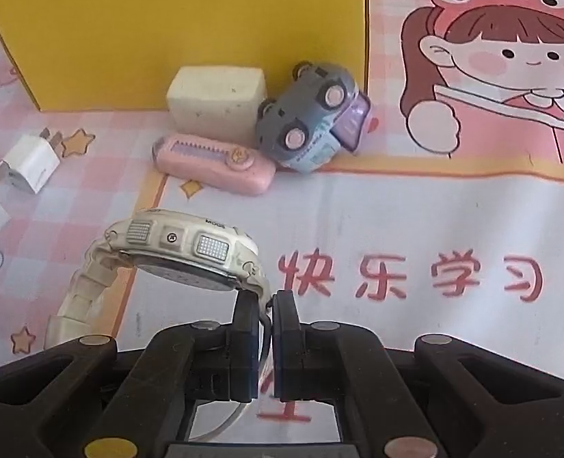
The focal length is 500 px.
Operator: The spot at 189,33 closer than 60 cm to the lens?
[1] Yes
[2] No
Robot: [1]
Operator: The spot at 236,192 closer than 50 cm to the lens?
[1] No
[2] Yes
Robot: [2]
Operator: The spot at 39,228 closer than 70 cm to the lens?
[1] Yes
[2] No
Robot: [1]
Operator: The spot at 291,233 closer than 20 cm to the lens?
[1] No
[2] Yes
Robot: [1]
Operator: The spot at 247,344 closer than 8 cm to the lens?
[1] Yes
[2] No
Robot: [2]
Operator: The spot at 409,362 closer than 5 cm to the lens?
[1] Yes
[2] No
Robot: [2]
